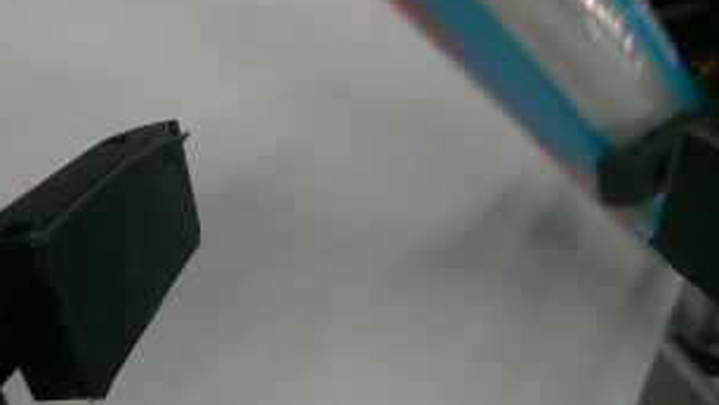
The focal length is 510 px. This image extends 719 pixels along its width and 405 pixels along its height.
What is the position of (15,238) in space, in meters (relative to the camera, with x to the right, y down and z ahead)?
(-0.038, 0.004, 0.060)

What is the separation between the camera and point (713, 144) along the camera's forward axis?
7.2cm

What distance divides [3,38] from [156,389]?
16.0 centimetres

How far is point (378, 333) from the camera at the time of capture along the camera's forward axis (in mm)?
219

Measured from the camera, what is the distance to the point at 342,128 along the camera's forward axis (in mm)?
275

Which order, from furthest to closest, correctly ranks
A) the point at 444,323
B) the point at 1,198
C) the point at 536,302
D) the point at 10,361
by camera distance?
the point at 536,302, the point at 444,323, the point at 1,198, the point at 10,361

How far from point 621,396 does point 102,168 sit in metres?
0.278

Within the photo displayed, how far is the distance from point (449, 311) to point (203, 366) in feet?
0.371

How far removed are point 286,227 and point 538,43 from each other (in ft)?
0.440

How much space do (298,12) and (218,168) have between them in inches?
5.19

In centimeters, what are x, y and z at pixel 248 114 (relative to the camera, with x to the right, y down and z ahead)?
(-5.4, -4.3, 25.4)

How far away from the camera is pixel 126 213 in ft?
0.241

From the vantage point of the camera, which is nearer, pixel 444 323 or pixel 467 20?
pixel 467 20

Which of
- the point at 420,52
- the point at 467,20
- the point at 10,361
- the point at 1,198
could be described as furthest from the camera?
the point at 420,52

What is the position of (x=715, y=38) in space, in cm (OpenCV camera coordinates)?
(14.7, -6.8, 19.8)

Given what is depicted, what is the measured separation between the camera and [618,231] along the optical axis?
1.124ft

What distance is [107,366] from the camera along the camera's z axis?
0.070 metres

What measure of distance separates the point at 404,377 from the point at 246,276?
0.077 metres

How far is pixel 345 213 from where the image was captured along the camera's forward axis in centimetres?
24.6

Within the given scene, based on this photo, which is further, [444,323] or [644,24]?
[444,323]

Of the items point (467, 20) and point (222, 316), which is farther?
point (222, 316)

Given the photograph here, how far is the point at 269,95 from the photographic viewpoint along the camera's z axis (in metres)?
0.265

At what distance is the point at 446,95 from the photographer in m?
0.333
